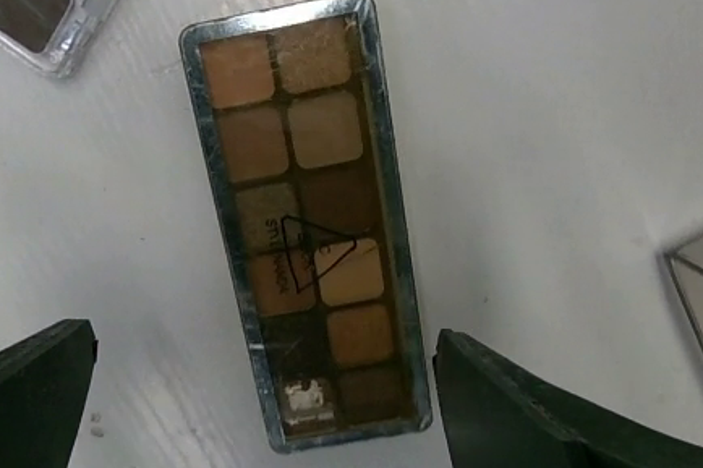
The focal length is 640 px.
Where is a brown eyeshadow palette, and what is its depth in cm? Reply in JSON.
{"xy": [287, 81], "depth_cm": 17.3}
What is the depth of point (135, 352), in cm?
20.1
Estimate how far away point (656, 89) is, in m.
0.179
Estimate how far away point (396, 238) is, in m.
0.186
